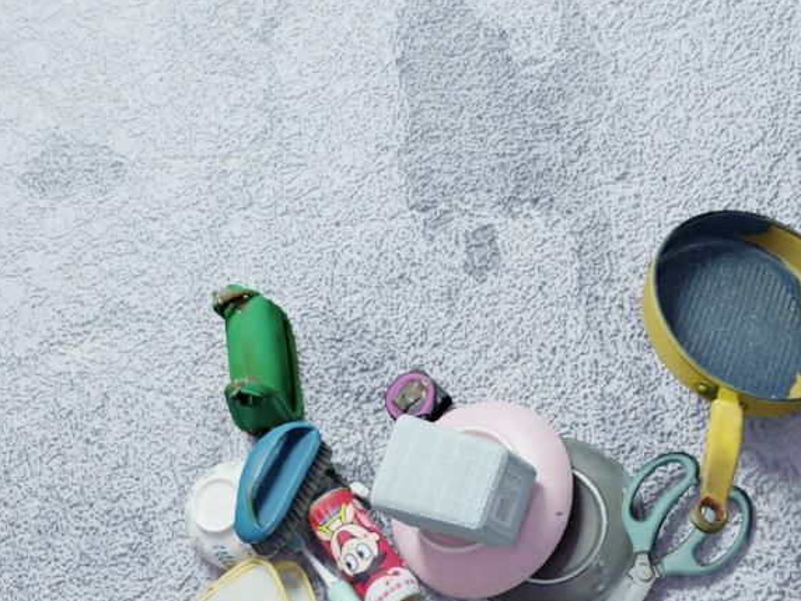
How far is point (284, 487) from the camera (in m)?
1.20
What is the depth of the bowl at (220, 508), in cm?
128.0
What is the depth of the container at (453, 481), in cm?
113.3
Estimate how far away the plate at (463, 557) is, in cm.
119.8
